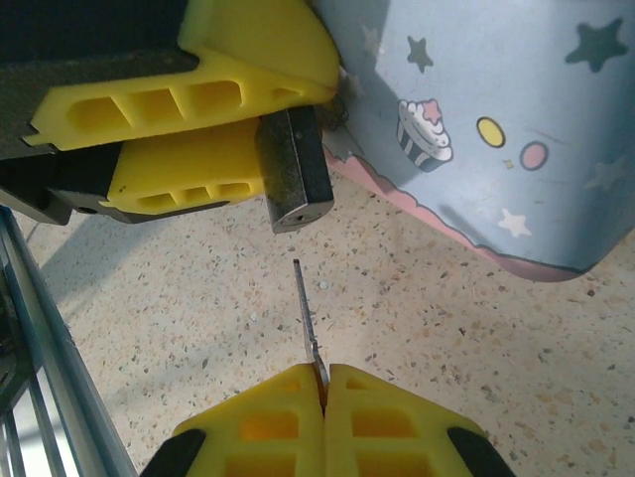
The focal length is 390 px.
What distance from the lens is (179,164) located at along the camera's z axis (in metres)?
0.107

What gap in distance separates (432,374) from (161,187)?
4.19 inches

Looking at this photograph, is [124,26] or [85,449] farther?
[85,449]

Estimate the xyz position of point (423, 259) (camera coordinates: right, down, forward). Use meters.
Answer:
(0.041, 0.007, 0.154)

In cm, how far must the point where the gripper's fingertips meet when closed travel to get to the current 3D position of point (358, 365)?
6.1

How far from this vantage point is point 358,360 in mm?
152

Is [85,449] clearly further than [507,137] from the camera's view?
Yes

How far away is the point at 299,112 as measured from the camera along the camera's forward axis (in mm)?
88

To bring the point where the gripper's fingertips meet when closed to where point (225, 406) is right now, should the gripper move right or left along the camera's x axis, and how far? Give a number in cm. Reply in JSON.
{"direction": "left", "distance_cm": 1.9}

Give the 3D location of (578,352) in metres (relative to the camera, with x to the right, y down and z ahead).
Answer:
(0.077, 0.032, 0.114)

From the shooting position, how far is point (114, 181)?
10.4 centimetres

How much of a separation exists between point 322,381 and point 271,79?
2.46 inches

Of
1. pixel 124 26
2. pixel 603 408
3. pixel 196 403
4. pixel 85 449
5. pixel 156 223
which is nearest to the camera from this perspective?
pixel 124 26

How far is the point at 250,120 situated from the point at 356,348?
9.5 centimetres

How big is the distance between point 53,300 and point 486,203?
0.363 metres

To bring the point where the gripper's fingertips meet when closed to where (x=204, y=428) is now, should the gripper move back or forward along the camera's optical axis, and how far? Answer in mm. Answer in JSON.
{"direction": "back", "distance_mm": 28}

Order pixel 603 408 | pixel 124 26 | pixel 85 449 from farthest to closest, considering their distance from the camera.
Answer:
pixel 85 449 → pixel 603 408 → pixel 124 26

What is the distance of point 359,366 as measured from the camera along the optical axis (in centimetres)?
15.0

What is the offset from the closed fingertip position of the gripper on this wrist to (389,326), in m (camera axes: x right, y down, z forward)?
(0.026, -0.002, 0.057)

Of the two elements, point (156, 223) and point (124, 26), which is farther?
point (156, 223)

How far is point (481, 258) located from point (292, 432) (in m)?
0.099

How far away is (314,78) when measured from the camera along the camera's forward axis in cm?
8.5

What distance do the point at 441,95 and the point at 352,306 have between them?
106 mm

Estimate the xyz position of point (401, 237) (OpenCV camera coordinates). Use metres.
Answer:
(0.035, -0.002, 0.164)

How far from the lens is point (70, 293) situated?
31.1 centimetres

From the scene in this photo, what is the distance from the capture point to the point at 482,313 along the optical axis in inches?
5.26

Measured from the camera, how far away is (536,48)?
5.6 cm
